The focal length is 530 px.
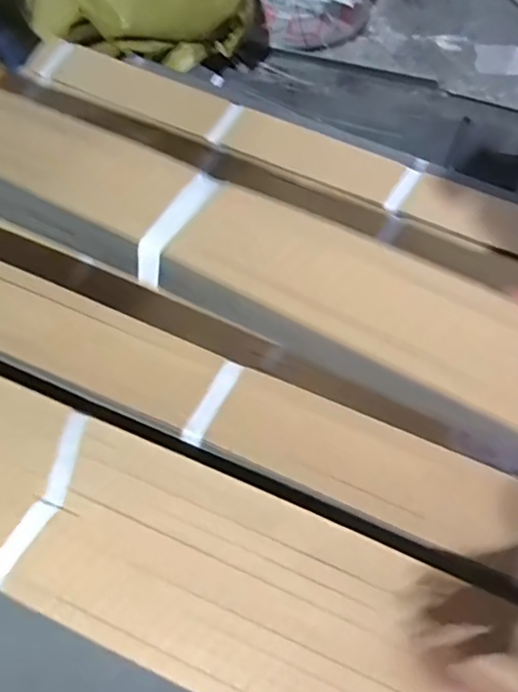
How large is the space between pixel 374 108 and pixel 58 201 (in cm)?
89.9

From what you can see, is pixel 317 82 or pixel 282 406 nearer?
pixel 282 406

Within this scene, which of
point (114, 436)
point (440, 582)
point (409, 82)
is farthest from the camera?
point (409, 82)

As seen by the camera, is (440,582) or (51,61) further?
(51,61)

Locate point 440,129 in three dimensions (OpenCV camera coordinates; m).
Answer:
(0.344, -0.412, 0.974)

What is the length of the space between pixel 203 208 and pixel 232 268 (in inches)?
2.25

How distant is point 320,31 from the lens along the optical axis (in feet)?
3.429

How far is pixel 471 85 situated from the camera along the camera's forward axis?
1105 millimetres

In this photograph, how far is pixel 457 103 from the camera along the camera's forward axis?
1056 mm

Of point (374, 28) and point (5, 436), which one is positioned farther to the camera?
point (374, 28)

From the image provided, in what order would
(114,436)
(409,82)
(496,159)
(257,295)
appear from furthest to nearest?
(409,82), (496,159), (114,436), (257,295)

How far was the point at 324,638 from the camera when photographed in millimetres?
493

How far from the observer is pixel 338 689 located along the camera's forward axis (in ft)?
1.603

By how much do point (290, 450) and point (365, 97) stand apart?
0.900 meters

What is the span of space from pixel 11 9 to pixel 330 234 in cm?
81.7

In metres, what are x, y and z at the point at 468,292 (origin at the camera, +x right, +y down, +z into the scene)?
(0.161, -0.041, 0.401)

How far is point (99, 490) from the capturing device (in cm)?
52.9

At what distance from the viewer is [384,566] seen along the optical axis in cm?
48.7

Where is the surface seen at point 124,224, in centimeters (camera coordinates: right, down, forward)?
(-10.6, -9.7, 42.2)

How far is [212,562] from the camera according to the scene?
50.9 centimetres

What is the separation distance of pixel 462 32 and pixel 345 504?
116.9 cm

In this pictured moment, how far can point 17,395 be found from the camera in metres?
0.551

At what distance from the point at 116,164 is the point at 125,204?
47mm
